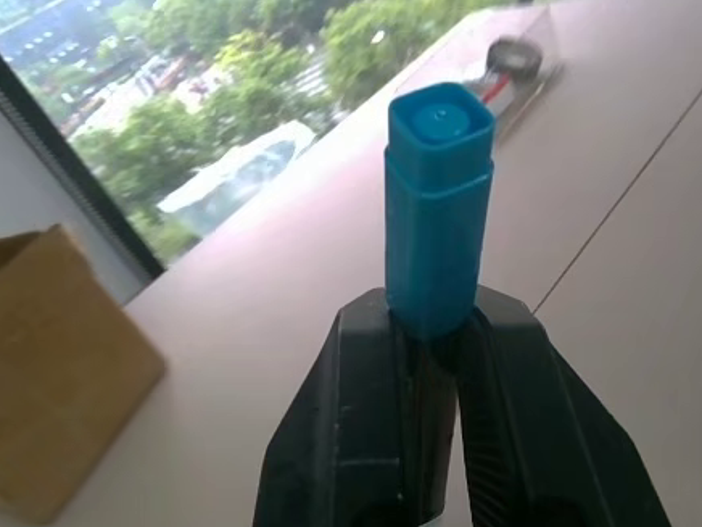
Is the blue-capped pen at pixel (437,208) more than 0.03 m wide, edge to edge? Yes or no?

no

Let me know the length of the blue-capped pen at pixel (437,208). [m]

approximately 0.03 m

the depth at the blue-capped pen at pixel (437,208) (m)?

approximately 0.07 m

